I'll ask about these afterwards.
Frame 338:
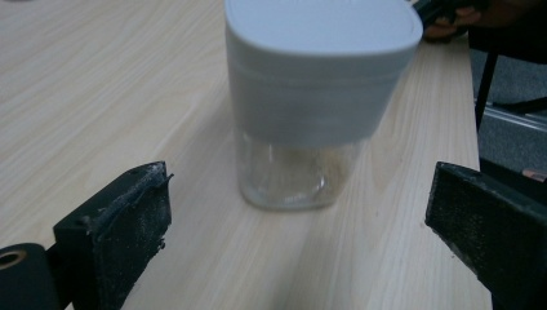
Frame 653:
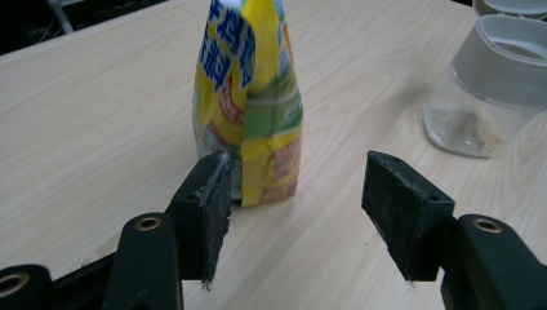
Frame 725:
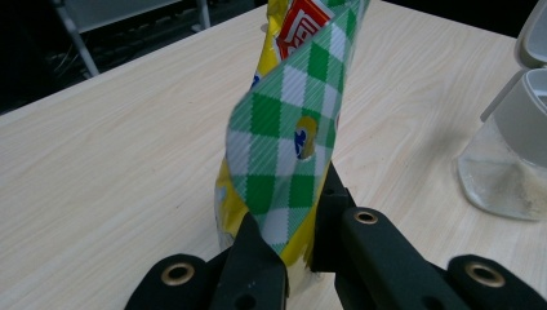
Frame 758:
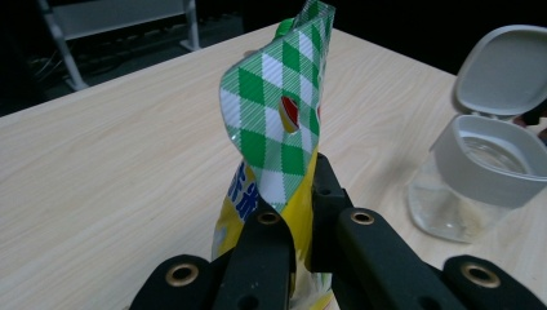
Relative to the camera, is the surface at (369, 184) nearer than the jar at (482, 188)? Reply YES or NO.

NO

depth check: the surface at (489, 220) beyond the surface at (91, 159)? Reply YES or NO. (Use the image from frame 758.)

NO

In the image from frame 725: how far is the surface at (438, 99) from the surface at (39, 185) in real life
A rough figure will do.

46 centimeters

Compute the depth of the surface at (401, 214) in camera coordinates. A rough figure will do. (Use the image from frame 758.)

30 centimeters

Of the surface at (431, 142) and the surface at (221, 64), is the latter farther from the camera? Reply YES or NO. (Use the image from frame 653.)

NO

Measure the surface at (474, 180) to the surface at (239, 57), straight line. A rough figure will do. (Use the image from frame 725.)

34 centimeters

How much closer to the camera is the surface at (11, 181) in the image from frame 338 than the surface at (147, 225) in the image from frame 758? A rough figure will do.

8 centimeters

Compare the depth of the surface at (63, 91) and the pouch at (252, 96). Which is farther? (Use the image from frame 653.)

The surface at (63, 91)

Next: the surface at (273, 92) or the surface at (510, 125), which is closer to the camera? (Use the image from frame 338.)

The surface at (273, 92)

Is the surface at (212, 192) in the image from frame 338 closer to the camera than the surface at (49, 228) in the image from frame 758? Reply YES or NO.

YES

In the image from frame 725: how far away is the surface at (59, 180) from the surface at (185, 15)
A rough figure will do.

223 centimeters

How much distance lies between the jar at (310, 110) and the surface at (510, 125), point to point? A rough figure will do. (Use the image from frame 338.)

135 centimeters

